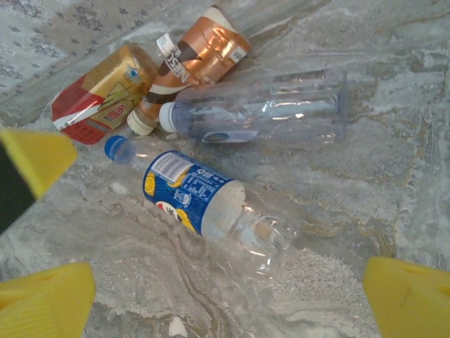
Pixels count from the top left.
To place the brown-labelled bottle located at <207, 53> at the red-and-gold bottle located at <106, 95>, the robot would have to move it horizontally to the left in the image.
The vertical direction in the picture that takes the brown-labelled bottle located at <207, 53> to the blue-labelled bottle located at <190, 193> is down.
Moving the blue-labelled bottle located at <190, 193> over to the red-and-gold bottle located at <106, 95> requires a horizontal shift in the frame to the left.
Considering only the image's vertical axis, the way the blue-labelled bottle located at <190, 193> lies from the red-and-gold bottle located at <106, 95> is down.
